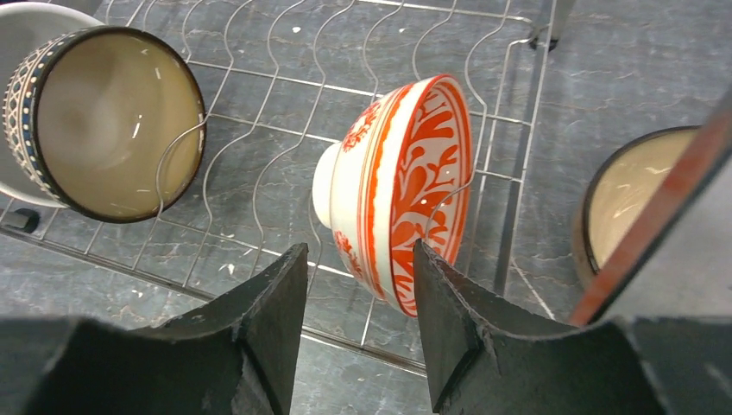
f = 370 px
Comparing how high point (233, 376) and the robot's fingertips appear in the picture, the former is lower.
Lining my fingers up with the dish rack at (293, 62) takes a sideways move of 6.2 centimeters to the left.
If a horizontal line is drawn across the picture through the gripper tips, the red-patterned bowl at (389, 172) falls above it.
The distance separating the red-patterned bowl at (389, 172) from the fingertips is 3.5 centimeters.
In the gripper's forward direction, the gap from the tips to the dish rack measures 23.1 centimeters.
